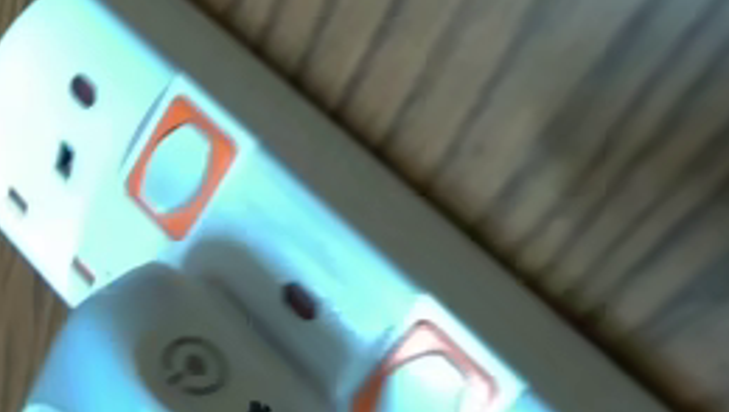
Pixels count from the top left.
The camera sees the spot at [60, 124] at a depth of 16.7 centimetres.
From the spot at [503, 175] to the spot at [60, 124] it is 8.2 centimetres.
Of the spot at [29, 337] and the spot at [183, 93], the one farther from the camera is the spot at [29, 337].
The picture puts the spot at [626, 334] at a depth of 14.4 centimetres.
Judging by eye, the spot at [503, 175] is 14.6 centimetres from the camera.
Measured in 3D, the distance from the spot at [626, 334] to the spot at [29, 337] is 18.6 centimetres.
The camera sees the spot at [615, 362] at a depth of 14.7 centimetres.
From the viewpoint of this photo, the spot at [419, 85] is 14.9 centimetres away.
